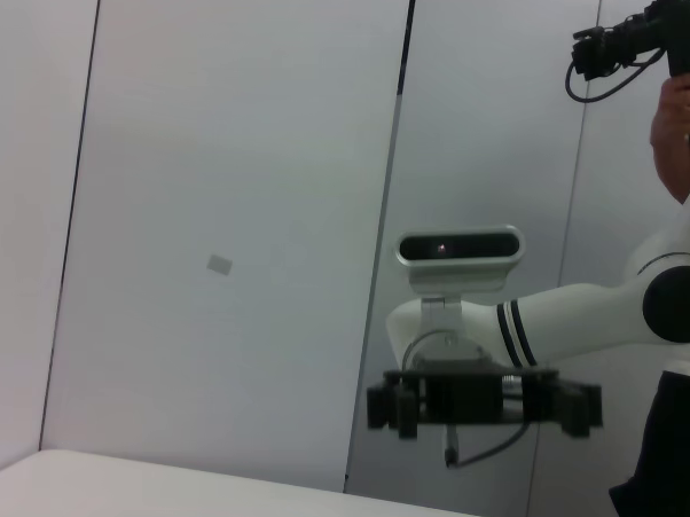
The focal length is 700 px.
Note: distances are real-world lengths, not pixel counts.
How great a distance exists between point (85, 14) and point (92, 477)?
0.526 meters

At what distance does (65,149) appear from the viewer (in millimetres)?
799

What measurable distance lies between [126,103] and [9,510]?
0.458 metres

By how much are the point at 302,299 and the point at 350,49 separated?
309mm

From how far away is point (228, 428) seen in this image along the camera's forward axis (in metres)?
0.854

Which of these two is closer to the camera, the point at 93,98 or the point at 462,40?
the point at 93,98

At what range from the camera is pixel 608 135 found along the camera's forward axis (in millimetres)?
1321

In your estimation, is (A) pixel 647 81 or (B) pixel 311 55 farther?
(A) pixel 647 81

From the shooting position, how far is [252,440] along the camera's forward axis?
2.810 feet

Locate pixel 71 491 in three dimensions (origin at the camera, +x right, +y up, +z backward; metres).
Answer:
(-0.290, -0.247, -0.744)

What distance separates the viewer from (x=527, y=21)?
1.304m

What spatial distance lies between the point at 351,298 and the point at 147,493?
31.9 centimetres

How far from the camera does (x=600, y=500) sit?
4.092 feet

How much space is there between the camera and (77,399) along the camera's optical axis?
83.8cm

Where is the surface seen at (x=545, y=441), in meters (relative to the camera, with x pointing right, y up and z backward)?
(0.349, -0.321, -1.231)

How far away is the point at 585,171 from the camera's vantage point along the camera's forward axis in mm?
1324

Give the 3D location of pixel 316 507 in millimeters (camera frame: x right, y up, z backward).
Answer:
(-31, -277, -780)

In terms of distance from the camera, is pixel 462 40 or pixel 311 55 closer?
pixel 311 55

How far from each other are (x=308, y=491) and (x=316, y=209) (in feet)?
1.105

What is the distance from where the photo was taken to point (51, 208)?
78.3 cm

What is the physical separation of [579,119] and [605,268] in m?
0.285
